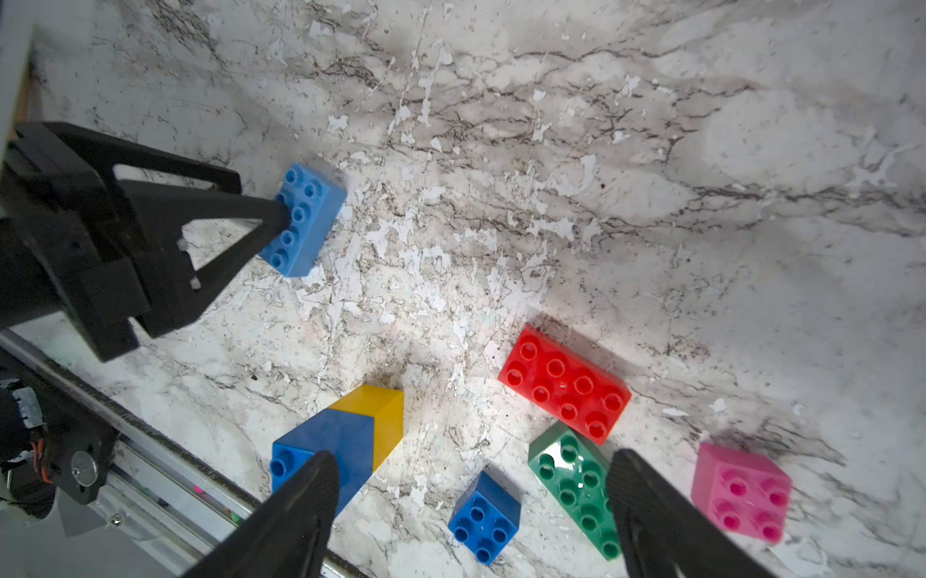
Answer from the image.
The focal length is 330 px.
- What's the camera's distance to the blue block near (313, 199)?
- 0.197 meters
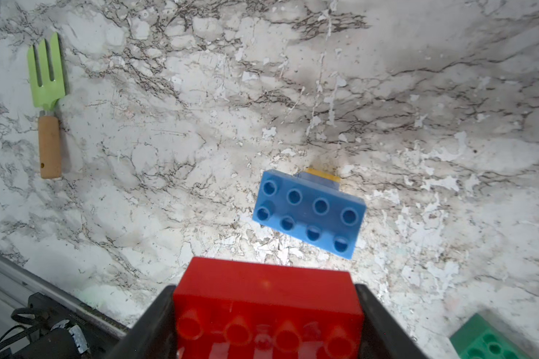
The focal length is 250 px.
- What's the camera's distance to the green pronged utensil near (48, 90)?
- 0.351 meters
